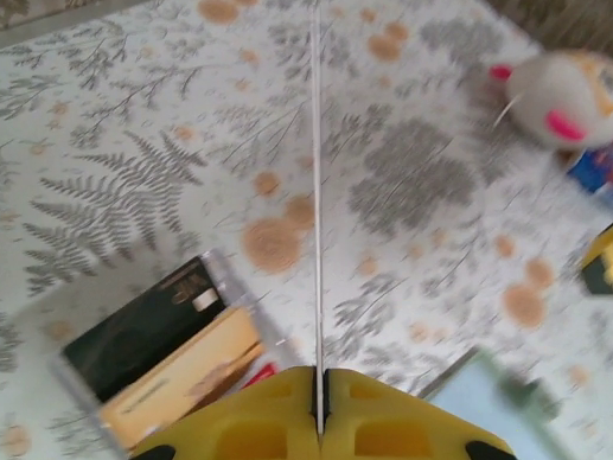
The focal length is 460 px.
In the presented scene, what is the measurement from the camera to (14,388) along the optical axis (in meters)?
0.268

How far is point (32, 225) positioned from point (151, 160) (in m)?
0.096

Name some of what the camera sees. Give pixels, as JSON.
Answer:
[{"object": "card", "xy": [318, 176]}]

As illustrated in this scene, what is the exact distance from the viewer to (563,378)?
0.366 m

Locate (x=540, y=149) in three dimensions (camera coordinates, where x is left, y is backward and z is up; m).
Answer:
(-0.253, -0.494, 0.087)

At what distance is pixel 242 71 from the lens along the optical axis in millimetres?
436

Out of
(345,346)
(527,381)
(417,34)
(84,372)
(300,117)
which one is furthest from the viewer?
(417,34)

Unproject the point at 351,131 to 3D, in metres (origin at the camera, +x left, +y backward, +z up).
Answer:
(-0.042, -0.435, 0.093)

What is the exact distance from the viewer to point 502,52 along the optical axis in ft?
1.858

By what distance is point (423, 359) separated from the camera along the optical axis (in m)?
0.343

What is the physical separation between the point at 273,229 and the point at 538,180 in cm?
29.1

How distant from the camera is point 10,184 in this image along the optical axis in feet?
1.066

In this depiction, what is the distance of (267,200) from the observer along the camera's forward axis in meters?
0.374

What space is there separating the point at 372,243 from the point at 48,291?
238 mm

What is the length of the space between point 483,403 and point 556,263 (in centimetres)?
16.5

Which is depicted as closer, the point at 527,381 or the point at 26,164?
the point at 26,164

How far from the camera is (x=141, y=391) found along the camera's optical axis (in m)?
0.233

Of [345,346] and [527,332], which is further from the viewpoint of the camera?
[527,332]
